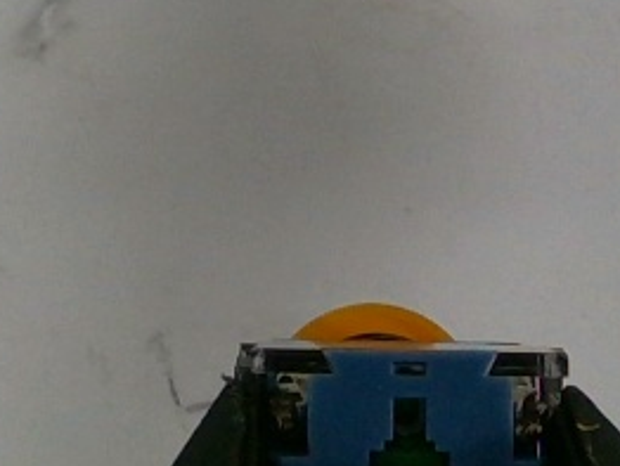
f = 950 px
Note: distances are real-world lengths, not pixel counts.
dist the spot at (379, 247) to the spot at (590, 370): 3.2 in
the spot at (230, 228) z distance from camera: 13.0 in
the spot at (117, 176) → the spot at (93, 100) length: 1.2 in
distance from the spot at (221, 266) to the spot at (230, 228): 0.5 in
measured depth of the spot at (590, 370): 12.6 in
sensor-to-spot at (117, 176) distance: 13.1 in
